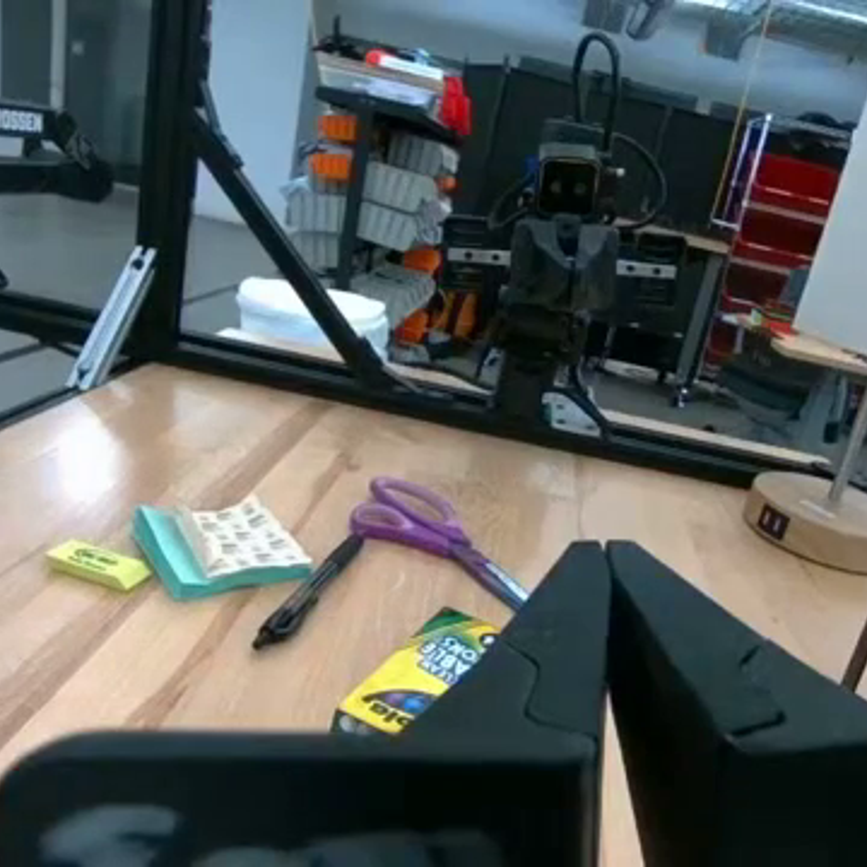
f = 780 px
claw tip to the black pen distance: 32 cm
the purple-handled scissors L/R: left
